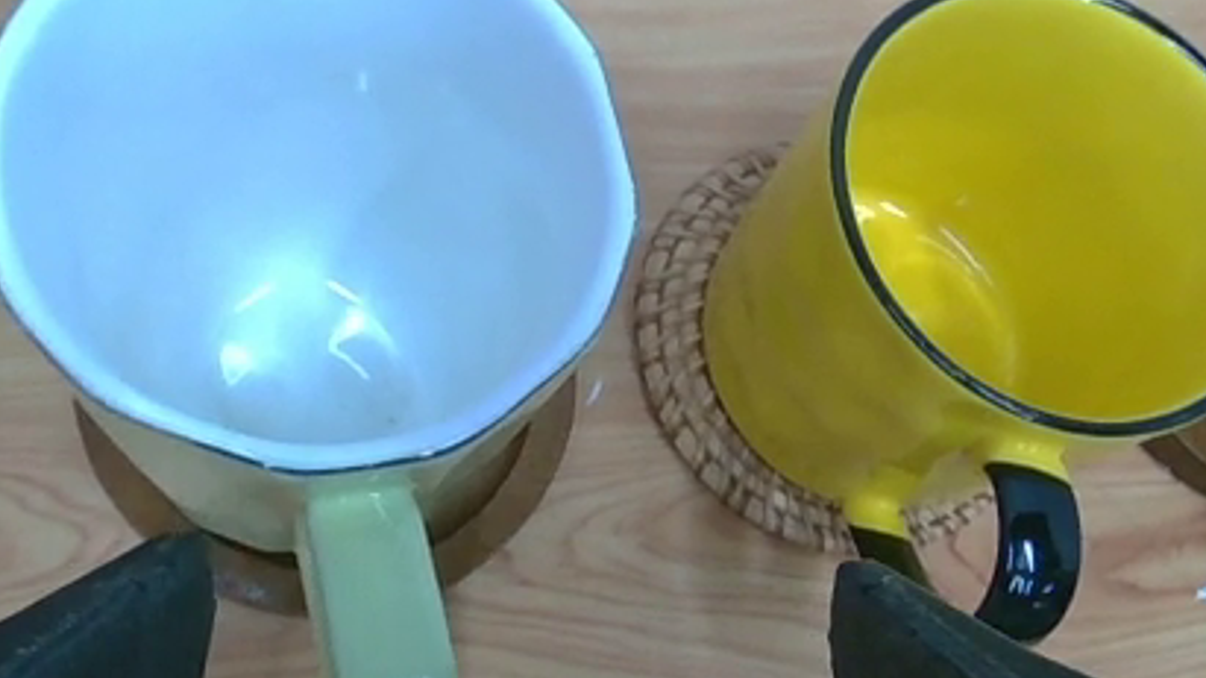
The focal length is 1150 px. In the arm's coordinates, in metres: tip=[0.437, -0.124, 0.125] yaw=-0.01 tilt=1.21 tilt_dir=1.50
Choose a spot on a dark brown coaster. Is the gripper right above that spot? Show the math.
Dark brown coaster: pixel (494, 503)
Spot straight below the gripper: (440, 675)
Offset right in the image ~ 0.010 m
Offset up in the image ~ 0.036 m
Image right, in the arm's axes = (cos(yaw), sin(yaw)) = (cos(-0.01), sin(-0.01)) = (1.000, -0.010)
Image up, in the arm's axes = (-sin(yaw), cos(yaw)) = (0.010, 1.000)
Move = offset right * image right + offset up * image up = 0.010 * (1.000, -0.010) + 0.036 * (0.010, 1.000) = (0.010, 0.036) m
Goal = tip + move = (0.437, -0.124) + (0.010, 0.036) = (0.447, -0.088) m
Distance to move = sqrt(0.010**2 + 0.036**2) = 0.037 m
Lined up (within 0.02 m)? 0.037 >= 0.02, so no
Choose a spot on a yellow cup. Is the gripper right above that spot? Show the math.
Yellow cup: pixel (1010, 262)
Spot straight below the gripper: (440, 675)
Offset right in the image ~ 0.127 m
Offset up in the image ~ 0.097 m
Image right, in the arm's axes = (cos(yaw), sin(yaw)) = (cos(-0.01), sin(-0.01)) = (1.000, -0.010)
Image up, in the arm's axes = (-sin(yaw), cos(yaw)) = (0.010, 1.000)
Move = offset right * image right + offset up * image up = 0.127 * (1.000, -0.010) + 0.097 * (0.010, 1.000) = (0.128, 0.096) m
Goal = tip + move = (0.437, -0.124) + (0.128, 0.096) = (0.565, -0.028) m
Distance to move = sqrt(0.128**2 + 0.096**2) = 0.160 m
Lined up (within 0.02 m)? 0.160 >= 0.02, so no
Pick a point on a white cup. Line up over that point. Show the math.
White cup: pixel (306, 189)
Spot straight below the gripper: (440, 675)
Offset right in the image ~ -0.035 m
Offset up in the image ~ 0.076 m
Image right, in the arm's axes = (cos(yaw), sin(yaw)) = (cos(-0.01), sin(-0.01)) = (1.000, -0.010)
Image up, in the arm's axes = (-sin(yaw), cos(yaw)) = (0.010, 1.000)
Move = offset right * image right + offset up * image up = -0.035 * (1.000, -0.010) + 0.076 * (0.010, 1.000) = (-0.034, 0.076) m
Goal = tip + move = (0.437, -0.124) + (-0.034, 0.076) = (0.403, -0.048) m
Distance to move = sqrt((-0.034)**2 + 0.076**2) = 0.083 m
Lined up before moving (within 0.02 m)? 0.083 >= 0.02, so no
